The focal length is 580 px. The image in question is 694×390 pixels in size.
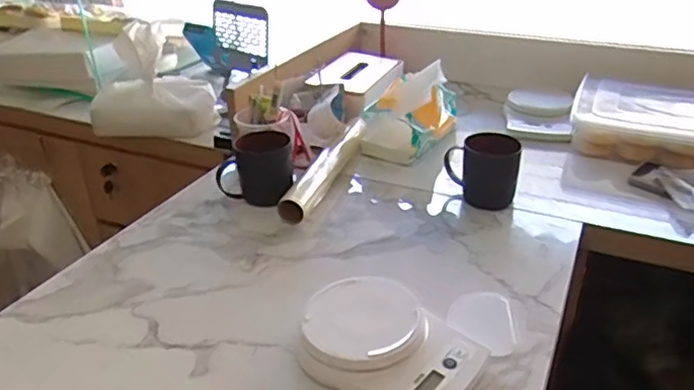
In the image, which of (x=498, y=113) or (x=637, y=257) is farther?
(x=498, y=113)

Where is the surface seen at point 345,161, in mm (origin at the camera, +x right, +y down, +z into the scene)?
(-1, -57, 995)

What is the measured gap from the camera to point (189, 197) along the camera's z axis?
916mm

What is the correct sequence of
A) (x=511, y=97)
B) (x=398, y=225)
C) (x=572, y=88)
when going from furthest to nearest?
(x=572, y=88) → (x=511, y=97) → (x=398, y=225)

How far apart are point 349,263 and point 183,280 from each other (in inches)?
8.15

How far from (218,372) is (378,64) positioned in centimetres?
80.5

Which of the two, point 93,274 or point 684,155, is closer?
point 93,274

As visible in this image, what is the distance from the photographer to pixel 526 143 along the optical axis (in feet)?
3.302

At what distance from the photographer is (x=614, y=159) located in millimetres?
942

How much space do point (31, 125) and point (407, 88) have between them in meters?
0.815

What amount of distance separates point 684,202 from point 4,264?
4.397ft

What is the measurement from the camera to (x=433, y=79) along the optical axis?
3.352 ft

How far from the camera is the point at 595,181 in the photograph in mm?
980

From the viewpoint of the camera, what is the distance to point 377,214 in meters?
0.875

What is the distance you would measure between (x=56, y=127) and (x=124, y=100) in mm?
247

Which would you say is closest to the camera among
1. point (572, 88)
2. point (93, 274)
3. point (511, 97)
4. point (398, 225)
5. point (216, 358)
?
point (216, 358)

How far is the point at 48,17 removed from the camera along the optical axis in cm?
141.5

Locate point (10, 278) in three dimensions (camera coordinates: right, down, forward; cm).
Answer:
(-74.2, 18.3, 134.0)

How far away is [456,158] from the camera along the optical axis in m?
1.032

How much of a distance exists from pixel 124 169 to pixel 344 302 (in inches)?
29.74

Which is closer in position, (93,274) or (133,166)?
(93,274)

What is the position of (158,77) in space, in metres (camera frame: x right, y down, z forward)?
(-0.370, -0.232, 1.170)

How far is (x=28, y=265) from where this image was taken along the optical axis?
1.324 m
